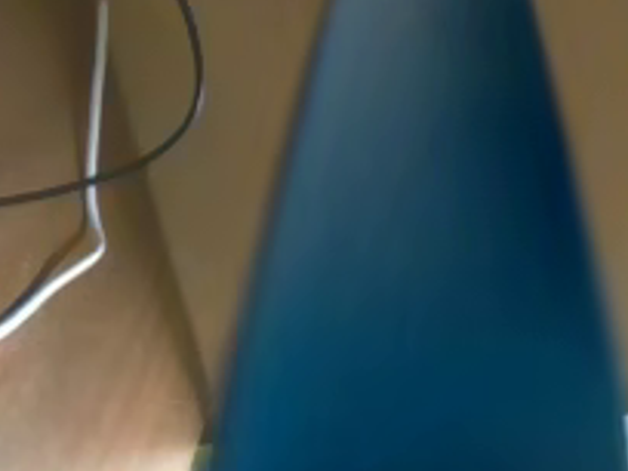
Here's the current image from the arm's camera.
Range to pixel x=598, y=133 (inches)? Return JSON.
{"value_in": 34.3}
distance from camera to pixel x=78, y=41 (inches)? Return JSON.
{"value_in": 33.7}
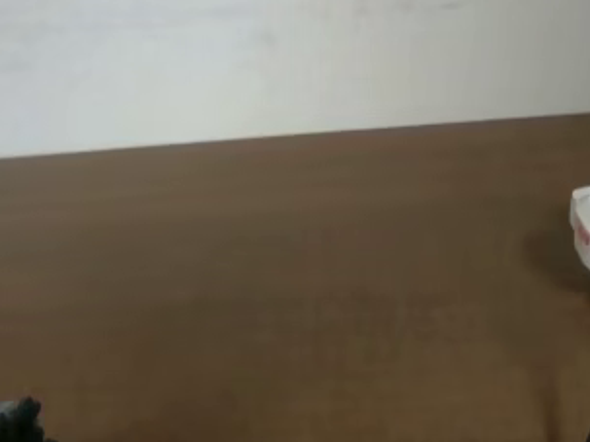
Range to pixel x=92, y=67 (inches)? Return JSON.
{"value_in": 24.4}
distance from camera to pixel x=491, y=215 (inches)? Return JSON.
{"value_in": 18.0}
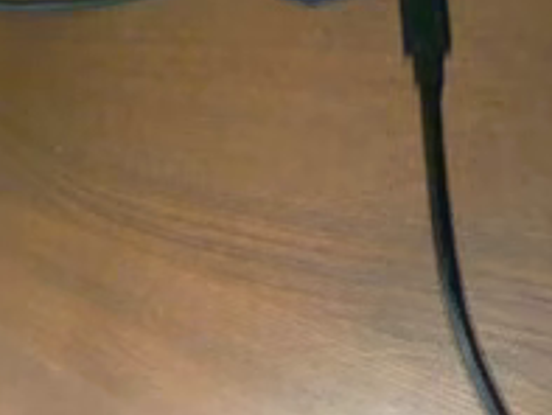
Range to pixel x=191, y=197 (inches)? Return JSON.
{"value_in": 20.5}
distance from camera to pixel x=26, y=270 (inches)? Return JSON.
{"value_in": 27.0}
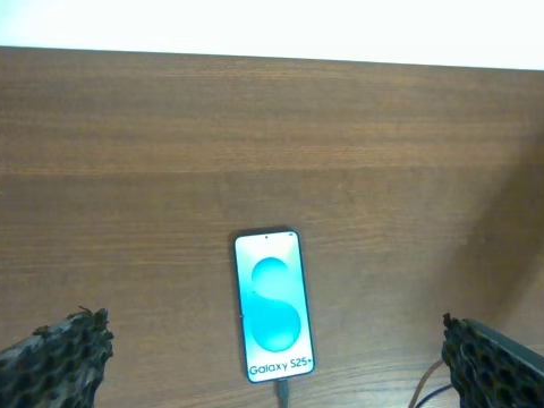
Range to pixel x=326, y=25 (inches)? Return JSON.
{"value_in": 16.6}
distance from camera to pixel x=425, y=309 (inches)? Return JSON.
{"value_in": 17.5}
